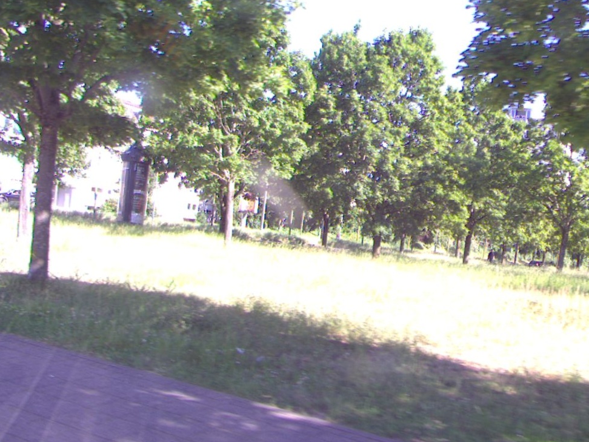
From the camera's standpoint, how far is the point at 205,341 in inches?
261

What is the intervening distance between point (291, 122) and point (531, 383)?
23.8 metres

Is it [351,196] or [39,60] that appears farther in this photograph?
[351,196]

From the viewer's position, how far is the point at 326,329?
7950 mm

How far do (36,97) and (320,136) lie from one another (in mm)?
23341

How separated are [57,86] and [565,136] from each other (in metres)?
6.62

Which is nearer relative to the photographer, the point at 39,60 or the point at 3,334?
the point at 3,334

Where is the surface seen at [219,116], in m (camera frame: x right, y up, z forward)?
(-3.00, 4.24, 27.02)

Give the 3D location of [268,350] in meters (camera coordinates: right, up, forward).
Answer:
(-0.25, -1.34, 6.48)

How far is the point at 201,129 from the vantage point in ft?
92.4

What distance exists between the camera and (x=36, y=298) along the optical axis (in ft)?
28.8

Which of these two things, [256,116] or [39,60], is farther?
[256,116]

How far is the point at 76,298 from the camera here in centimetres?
855

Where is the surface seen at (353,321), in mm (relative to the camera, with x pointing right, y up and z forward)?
(883, -1429, 8792)

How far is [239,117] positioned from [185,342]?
19.9m

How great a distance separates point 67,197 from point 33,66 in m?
82.3

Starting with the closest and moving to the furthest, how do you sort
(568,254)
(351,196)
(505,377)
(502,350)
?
(505,377) → (502,350) → (568,254) → (351,196)

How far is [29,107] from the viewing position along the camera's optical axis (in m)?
9.65

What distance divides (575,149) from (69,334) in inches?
211

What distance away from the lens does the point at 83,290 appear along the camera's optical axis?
9805 mm

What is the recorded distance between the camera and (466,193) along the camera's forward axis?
33.4 m

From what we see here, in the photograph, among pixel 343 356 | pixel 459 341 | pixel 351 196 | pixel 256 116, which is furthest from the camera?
pixel 351 196

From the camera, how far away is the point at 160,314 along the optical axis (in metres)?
7.84
